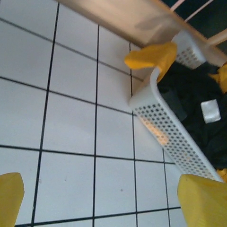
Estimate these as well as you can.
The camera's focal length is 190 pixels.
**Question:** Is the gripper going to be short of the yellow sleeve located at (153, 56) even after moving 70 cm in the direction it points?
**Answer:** no

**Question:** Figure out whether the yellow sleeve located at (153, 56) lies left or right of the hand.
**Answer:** right

